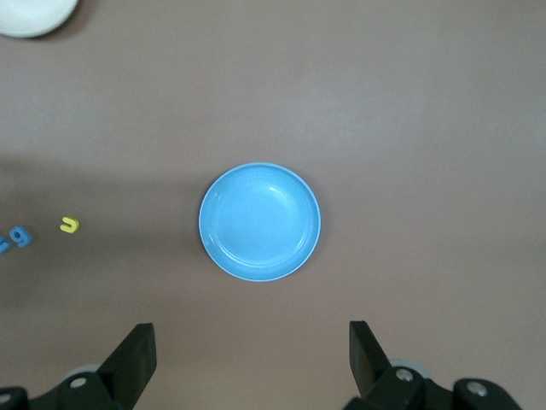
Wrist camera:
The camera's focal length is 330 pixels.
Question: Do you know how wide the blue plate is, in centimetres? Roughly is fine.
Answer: 20

